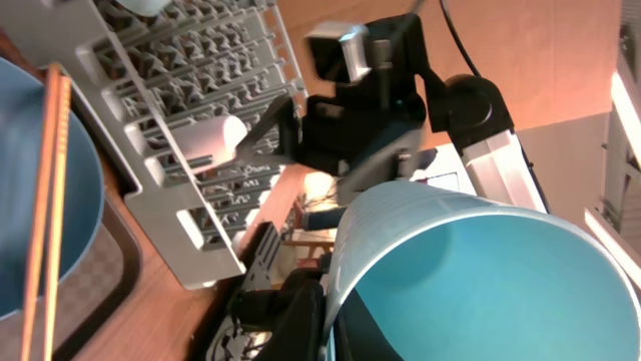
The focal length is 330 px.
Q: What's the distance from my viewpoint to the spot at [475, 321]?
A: Approximately 12.2 cm.
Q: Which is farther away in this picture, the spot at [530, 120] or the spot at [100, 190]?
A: The spot at [530, 120].
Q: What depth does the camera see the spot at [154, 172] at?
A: Approximately 35.8 cm.
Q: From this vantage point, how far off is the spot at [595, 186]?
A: Approximately 359.7 cm.
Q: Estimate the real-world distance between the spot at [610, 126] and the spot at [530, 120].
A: Approximately 351.6 cm.
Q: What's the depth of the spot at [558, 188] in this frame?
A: Approximately 366.1 cm.
